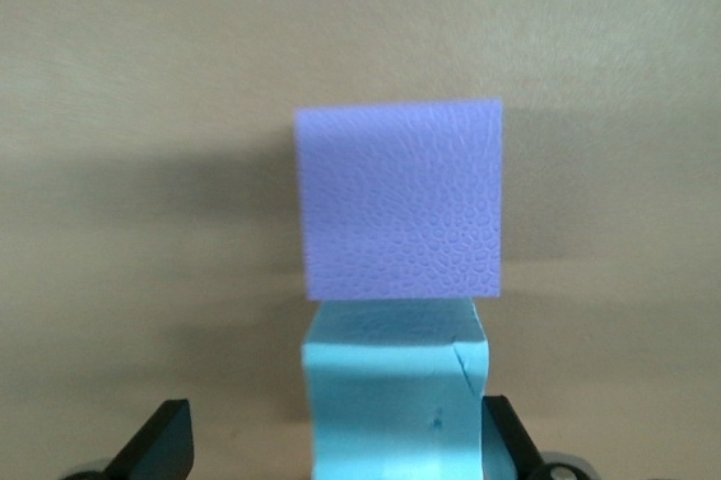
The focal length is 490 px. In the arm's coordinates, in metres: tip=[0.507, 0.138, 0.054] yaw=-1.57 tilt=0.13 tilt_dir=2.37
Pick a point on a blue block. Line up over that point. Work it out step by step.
Blue block: pixel (396, 368)
Going straight down, the gripper lands at: (337, 409)
Offset right in the image ~ 0.019 m
Offset up in the image ~ 0.017 m
Image right, in the arm's axes = (cos(yaw), sin(yaw)) = (cos(-1.57), sin(-1.57)) = (0.001, -1.000)
Image up, in the arm's axes = (-sin(yaw), cos(yaw)) = (1.000, 0.001)
Move = offset right * image right + offset up * image up = 0.019 * (0.001, -1.000) + 0.017 * (1.000, 0.001) = (0.017, -0.019) m
New position = tip + move = (0.507, 0.138) + (0.017, -0.019) = (0.524, 0.119) m
Distance to move = sqrt(0.017**2 + (-0.019)**2) = 0.025 m
Lined up before the move (within 0.02 m)? 0.025 >= 0.02, so no
